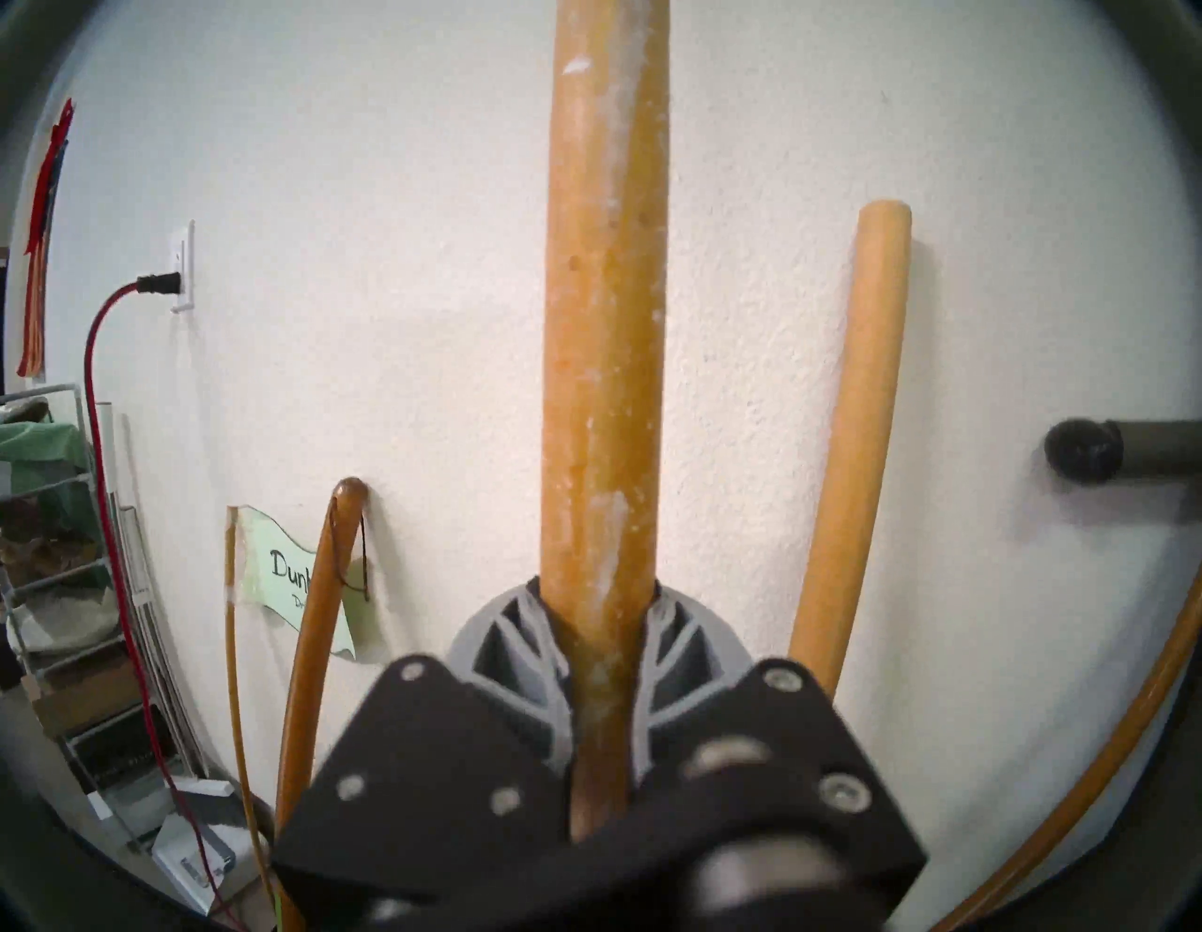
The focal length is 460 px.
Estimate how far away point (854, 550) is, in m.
0.226
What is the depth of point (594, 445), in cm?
8.5
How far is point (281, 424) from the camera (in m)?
0.473
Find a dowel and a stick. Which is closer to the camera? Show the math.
Dowel: at (859, 423), depth: about 23.0 cm
Stick: at (606, 323), depth: about 8.4 cm
Compare the depths: 8.4 < 23.0
Closer to the camera: stick
